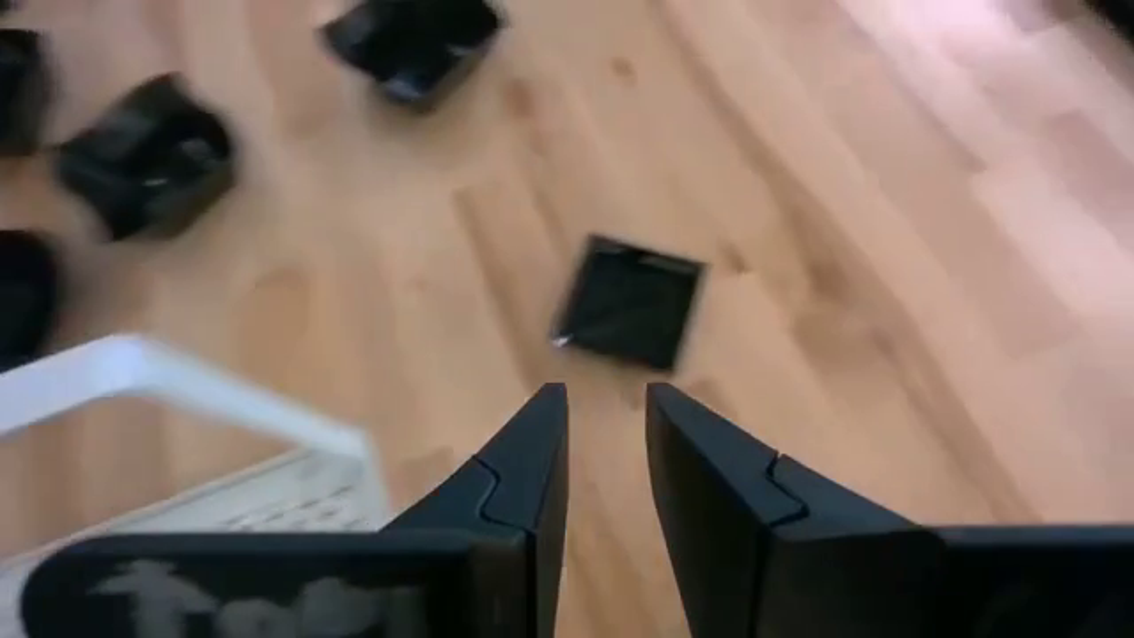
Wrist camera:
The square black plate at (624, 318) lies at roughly 11.3 in from the camera.
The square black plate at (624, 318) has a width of 2.3 in.
